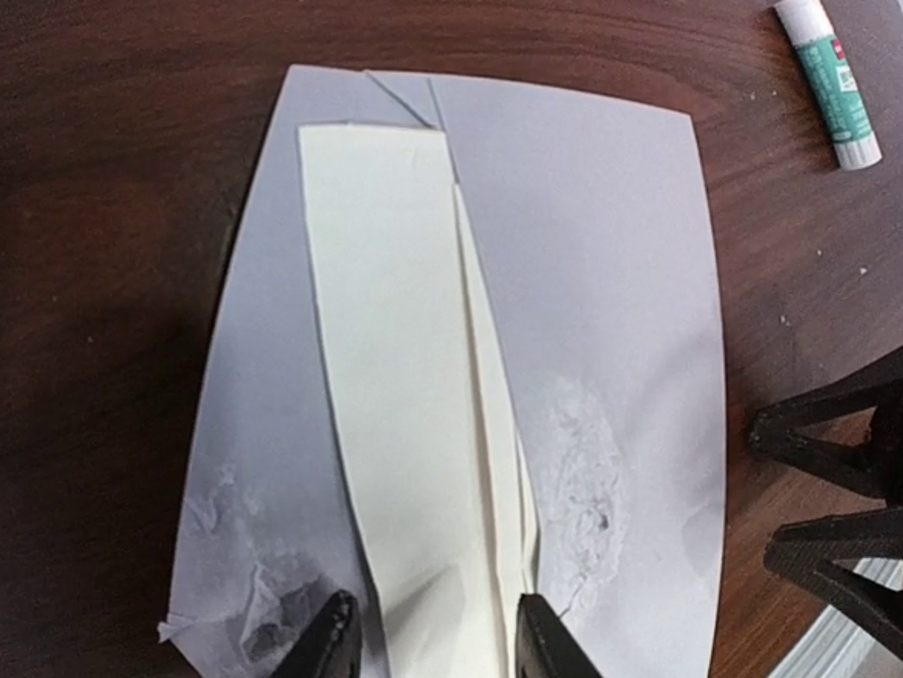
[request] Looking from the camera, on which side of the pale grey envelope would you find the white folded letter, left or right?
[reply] left
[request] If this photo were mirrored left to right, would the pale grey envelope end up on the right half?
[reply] no
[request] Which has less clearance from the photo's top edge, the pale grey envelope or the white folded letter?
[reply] the pale grey envelope
